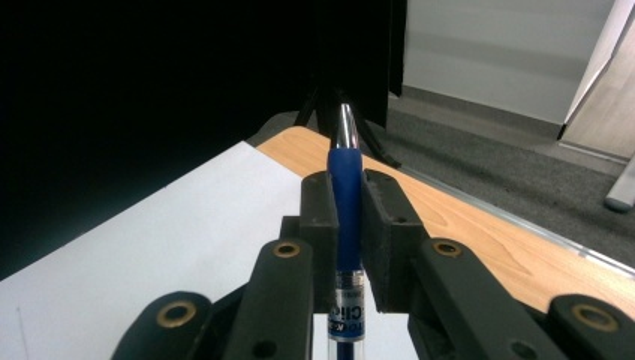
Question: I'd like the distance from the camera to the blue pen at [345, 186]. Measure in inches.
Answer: 3.9

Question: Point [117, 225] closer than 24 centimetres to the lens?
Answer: nope

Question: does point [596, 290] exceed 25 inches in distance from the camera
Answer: nope

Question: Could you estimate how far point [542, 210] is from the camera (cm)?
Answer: 111.2

